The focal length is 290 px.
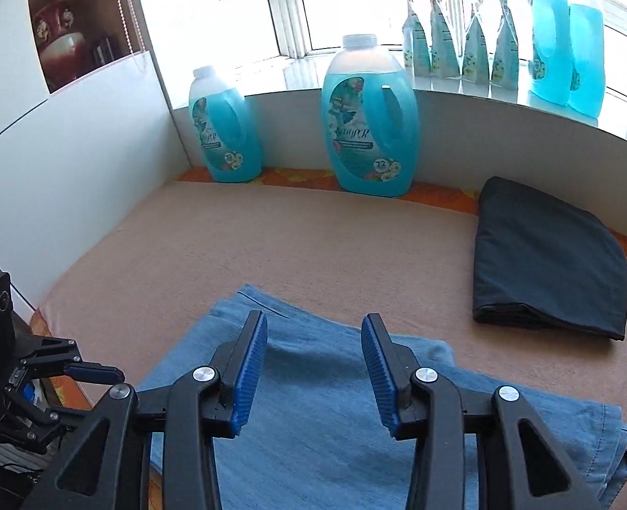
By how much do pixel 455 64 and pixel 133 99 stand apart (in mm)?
767

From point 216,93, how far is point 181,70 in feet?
0.976

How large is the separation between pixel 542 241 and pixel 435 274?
167mm

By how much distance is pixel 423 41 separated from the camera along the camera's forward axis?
0.433 metres

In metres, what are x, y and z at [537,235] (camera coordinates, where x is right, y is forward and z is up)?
(0.309, 0.309, 0.024)

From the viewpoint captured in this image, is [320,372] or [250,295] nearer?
[320,372]

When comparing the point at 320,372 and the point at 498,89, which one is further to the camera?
the point at 498,89

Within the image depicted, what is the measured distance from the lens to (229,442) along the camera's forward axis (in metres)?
0.215

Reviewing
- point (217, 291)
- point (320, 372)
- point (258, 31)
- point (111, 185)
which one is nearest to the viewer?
point (320, 372)

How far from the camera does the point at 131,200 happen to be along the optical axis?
657mm

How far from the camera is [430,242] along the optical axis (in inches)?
15.21

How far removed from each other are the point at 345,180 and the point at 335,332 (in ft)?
1.016

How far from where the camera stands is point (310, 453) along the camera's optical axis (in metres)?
0.202

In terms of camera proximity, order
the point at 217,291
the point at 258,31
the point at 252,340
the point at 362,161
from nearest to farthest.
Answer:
the point at 252,340, the point at 217,291, the point at 362,161, the point at 258,31

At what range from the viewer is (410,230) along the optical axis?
41.0 centimetres

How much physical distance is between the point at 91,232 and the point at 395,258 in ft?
2.299

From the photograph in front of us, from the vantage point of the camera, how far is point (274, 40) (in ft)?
3.303

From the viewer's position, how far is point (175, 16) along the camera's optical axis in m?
0.529

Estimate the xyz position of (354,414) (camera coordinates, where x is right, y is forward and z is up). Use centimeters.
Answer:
(3.6, 22.1, -13.8)

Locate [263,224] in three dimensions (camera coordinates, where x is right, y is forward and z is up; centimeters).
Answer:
(-8.6, 48.4, 5.2)

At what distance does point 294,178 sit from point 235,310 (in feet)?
1.184

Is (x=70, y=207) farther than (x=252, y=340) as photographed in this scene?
Yes

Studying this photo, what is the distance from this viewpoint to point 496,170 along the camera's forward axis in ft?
1.338
